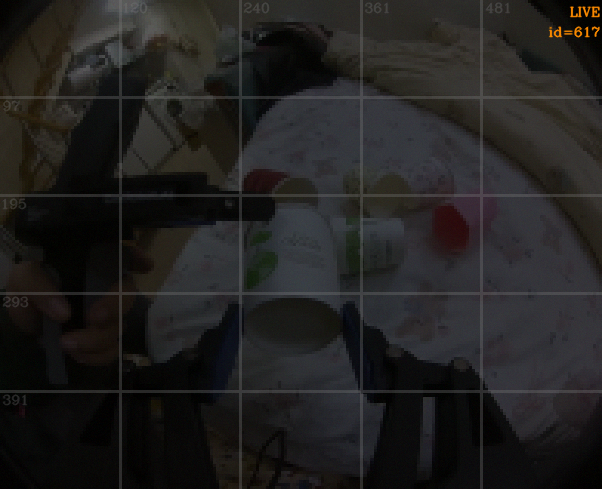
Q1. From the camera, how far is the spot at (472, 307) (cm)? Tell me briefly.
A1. Maybe 19.6 cm.

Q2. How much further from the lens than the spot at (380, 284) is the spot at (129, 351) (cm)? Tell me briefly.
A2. About 4.0 cm further away.

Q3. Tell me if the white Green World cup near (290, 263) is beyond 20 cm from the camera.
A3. no

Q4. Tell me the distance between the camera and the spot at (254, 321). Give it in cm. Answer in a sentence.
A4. It's 10.4 cm away.

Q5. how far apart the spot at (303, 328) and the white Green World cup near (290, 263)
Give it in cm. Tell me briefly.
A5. Looks like 3.2 cm.

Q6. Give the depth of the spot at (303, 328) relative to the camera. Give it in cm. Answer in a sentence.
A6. Its depth is about 10.8 cm.

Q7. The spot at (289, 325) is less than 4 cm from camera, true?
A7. no

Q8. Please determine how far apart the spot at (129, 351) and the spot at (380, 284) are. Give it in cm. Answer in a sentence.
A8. They're about 40.6 cm apart.

